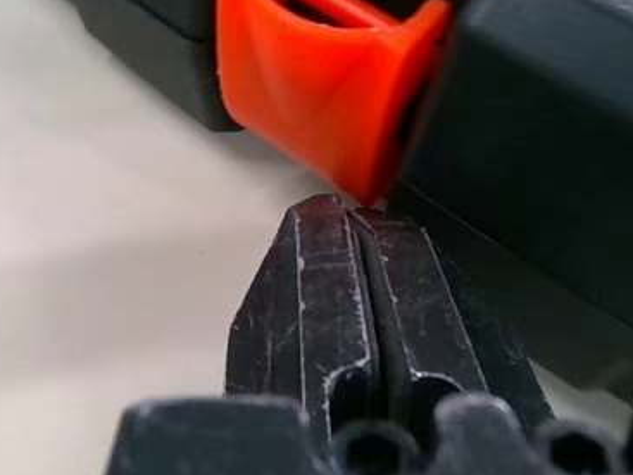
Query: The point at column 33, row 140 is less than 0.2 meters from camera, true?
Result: Yep.
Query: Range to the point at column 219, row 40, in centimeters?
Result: Approx. 9.1 centimeters.
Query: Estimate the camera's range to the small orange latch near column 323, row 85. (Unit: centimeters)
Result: Approx. 8.1 centimeters.
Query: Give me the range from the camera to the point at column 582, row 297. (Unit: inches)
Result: Approx. 3.2 inches.
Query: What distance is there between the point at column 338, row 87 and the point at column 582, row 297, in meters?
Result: Approx. 0.038 meters.
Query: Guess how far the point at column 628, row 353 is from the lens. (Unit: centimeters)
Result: Approx. 8.2 centimeters.
